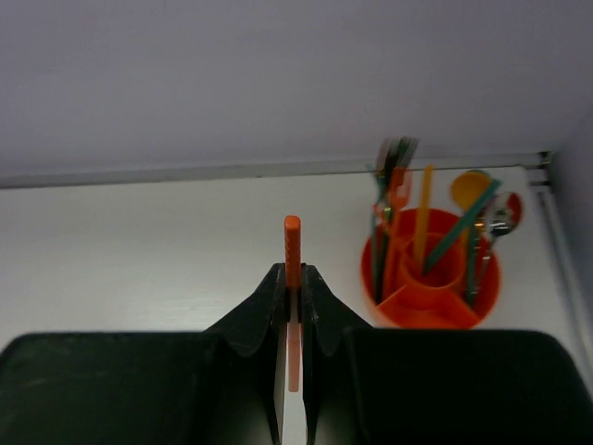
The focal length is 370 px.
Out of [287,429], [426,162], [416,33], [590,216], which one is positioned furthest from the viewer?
[426,162]

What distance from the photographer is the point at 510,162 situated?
1.843 feet

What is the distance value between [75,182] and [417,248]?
0.602m

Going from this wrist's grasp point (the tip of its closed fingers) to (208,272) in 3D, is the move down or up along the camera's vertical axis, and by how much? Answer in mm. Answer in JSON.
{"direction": "down", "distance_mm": 55}

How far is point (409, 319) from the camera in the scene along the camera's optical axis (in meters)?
0.417

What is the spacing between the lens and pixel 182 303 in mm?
522

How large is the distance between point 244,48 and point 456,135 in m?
0.325

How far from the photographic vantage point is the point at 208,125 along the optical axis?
1.765 feet

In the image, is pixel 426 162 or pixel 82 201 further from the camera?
pixel 82 201

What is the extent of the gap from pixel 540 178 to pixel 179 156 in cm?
56.9

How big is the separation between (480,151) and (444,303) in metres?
0.287

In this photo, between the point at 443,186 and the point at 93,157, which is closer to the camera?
the point at 443,186

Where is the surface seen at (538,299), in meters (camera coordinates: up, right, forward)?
(-0.100, 0.311, 0.457)

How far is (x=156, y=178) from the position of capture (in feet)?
2.081

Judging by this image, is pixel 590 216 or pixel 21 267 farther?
pixel 21 267

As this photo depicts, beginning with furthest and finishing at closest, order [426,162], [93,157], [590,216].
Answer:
1. [93,157]
2. [426,162]
3. [590,216]

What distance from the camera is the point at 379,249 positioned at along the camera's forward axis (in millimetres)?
425

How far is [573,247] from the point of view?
1.620 feet

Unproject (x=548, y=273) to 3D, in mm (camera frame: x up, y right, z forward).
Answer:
(-68, 335, 472)

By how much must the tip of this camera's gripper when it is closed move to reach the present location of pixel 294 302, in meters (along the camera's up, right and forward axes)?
(-0.007, 0.000, -0.024)

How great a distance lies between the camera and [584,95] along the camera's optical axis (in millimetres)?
455

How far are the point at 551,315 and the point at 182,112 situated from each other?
55.3cm

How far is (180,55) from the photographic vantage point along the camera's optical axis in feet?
1.415

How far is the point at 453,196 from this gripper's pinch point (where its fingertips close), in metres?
0.290

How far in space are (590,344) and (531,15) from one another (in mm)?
382

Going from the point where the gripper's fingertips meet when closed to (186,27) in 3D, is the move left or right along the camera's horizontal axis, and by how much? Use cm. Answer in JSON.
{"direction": "left", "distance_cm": 11.7}

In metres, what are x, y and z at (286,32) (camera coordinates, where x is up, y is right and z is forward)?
(0.207, -0.007, 0.401)
